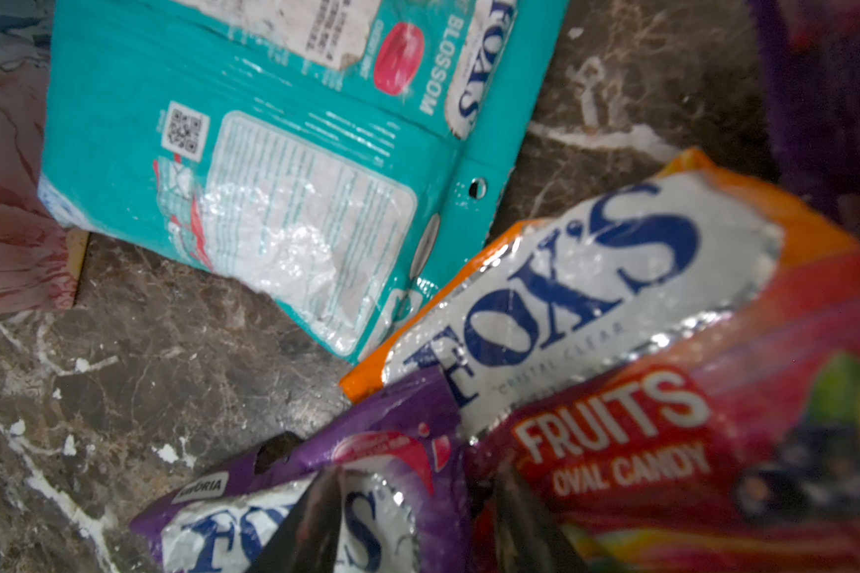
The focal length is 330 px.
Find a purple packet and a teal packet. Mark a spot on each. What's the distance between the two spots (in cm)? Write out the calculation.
Purple packet: pixel (207, 527), depth: about 10.9 cm
Teal packet: pixel (294, 143), depth: about 9.2 cm
Difference across the image: about 11.5 cm
Depth difference = 10.9 - 9.2 = 1.7 cm
Straight-line distance = sqrt(difference across the image^2 + depth difference^2) = sqrt(11.5^2 + 1.7^2) = 11.6 cm
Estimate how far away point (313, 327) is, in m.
0.115
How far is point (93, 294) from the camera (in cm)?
16.0
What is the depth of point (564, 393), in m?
0.074
